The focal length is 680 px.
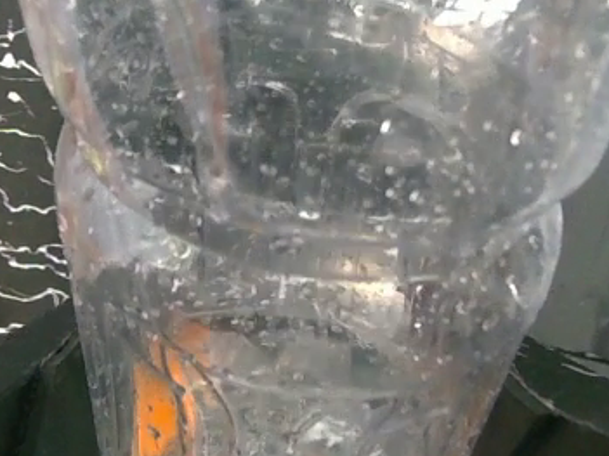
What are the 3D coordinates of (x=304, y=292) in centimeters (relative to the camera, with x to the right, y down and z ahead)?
(0.0, 0.8, 8.7)

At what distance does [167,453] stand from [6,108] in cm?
35.6

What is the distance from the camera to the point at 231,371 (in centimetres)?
8.8

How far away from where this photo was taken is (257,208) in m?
0.086

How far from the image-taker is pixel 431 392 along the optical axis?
90 mm

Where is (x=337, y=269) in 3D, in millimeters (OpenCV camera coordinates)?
(4, 5, 87)

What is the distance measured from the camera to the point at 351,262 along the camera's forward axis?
8.7cm

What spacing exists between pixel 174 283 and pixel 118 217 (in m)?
0.012

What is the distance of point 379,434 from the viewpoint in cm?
9.0

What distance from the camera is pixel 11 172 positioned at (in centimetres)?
40.1

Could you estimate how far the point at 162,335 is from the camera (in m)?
0.089

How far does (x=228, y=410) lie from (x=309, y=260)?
0.022 meters

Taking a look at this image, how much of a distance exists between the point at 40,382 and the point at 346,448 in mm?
40

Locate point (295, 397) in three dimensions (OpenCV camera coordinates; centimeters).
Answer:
(-0.1, 2.2, 8.8)

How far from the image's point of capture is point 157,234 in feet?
0.291

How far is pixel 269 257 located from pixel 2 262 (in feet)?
1.220

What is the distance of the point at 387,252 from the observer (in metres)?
0.087
